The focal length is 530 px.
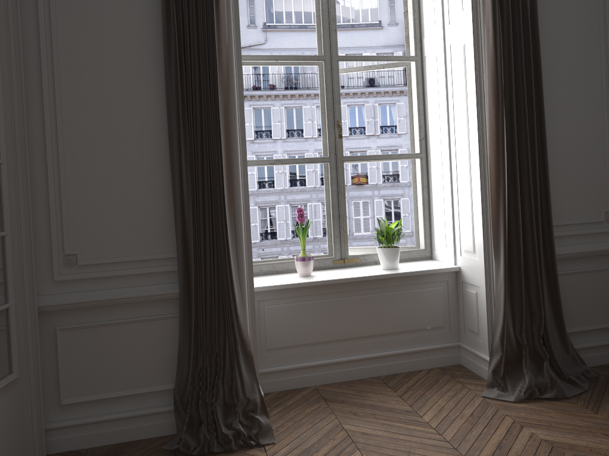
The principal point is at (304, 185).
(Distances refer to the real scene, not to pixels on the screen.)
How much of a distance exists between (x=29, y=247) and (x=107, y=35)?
1.18 meters

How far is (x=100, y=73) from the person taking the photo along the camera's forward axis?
2.81m

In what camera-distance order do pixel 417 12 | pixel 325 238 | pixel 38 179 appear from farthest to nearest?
pixel 325 238
pixel 417 12
pixel 38 179

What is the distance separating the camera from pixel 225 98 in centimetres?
284

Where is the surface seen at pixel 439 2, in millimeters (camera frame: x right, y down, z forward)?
(949, -1284, 3689)

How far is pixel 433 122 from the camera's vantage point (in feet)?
12.7

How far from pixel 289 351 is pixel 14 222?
1808 millimetres

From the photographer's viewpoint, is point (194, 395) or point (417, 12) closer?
point (194, 395)

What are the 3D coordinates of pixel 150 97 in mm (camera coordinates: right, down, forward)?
(-842, -479, 2868)

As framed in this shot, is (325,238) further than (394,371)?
Yes

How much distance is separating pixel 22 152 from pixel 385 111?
4959 mm

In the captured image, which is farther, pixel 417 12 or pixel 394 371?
pixel 417 12

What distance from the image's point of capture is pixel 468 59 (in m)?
3.40

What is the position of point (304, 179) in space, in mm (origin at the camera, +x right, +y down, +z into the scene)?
(4, -82, 6719)

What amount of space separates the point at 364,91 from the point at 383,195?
1.38 m

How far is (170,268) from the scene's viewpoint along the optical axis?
288 centimetres

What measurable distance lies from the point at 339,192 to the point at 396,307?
900 mm

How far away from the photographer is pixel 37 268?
273cm

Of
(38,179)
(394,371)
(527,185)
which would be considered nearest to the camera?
(38,179)

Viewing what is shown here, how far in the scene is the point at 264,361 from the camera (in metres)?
3.37

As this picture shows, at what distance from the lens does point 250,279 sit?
2982mm

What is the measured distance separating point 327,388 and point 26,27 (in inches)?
108

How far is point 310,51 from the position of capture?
673 cm
